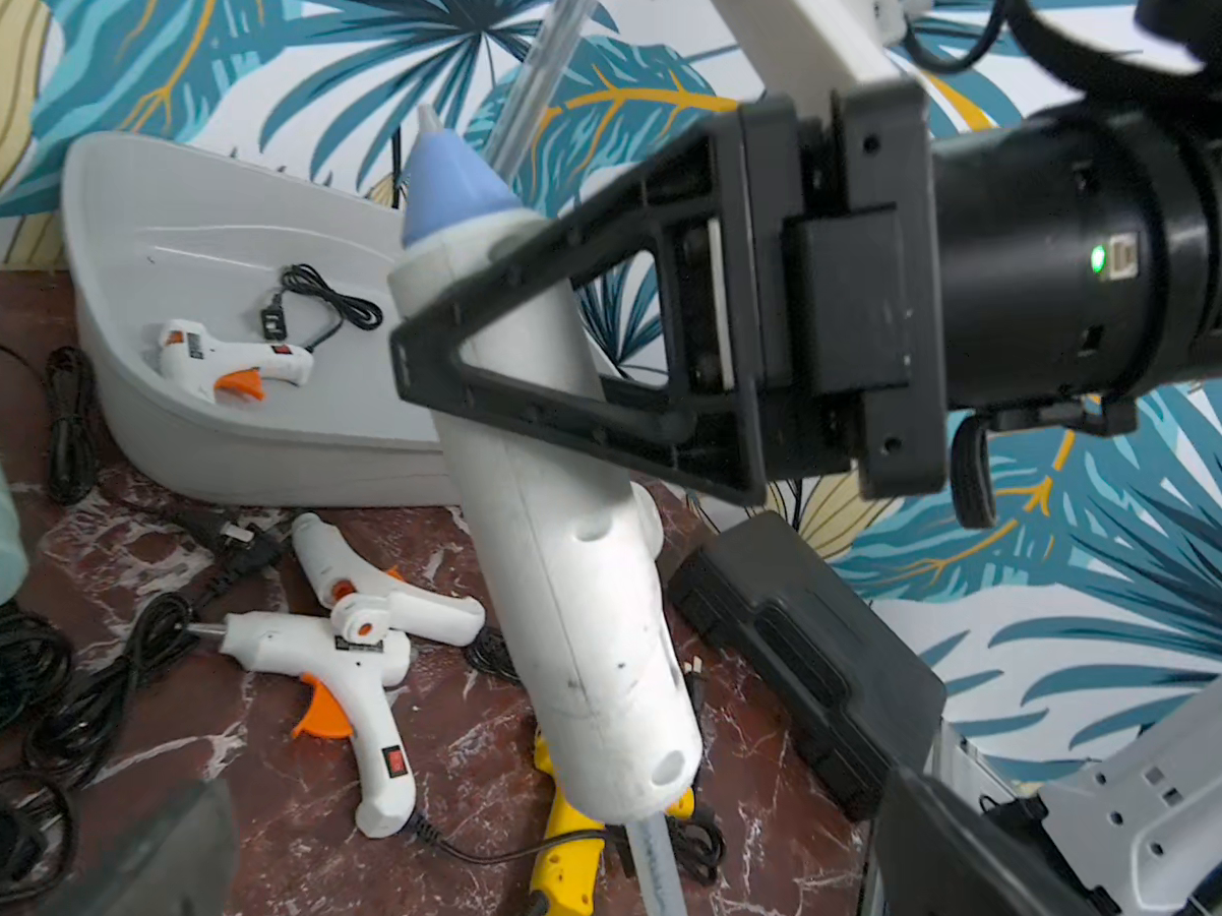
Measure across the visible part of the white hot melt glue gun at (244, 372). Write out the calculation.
Real size ≈ 10.3 cm
Edge pixels: (159, 352), (297, 385)
Size in the image = sqrt((297 - 159)^2 + (385 - 352)^2) = 142 px
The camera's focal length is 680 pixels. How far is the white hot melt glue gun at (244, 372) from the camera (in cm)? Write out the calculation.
Depth = focal length * real size / size in the image = 680 * 10.3 / 142 = 49.3 cm
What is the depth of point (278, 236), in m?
0.646
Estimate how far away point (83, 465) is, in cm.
38.8
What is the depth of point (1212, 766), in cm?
33.3
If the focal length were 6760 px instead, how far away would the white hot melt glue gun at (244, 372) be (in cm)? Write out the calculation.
Depth = focal length * real size / size in the image = 6760 * 10.3 / 142 = 490.3 cm
